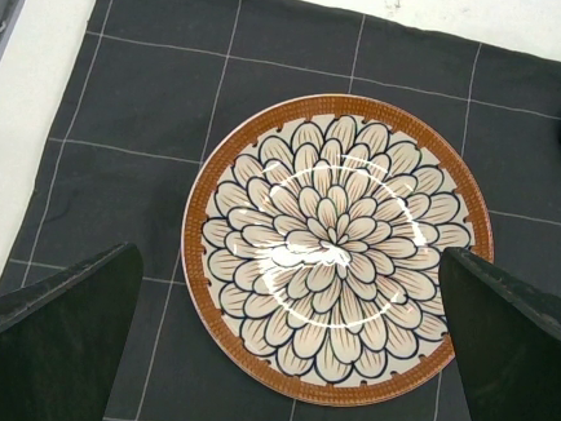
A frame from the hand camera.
distance from camera to the point at [486, 154]? Measure in millimetres.
about 381 millimetres
distance from camera to the plate @ [336, 249]? Measure in millimetres.
about 352 millimetres
distance from camera to the point at [350, 0]? Measure in millimetres.
about 408 millimetres
distance from camera to the point at [537, 348]? Measure in millimetres.
about 85 millimetres
distance from camera to the point at [20, 94]? Measure in millimetres.
about 377 millimetres
distance from camera to the point at [216, 35]? Measure in millimetres.
about 392 millimetres
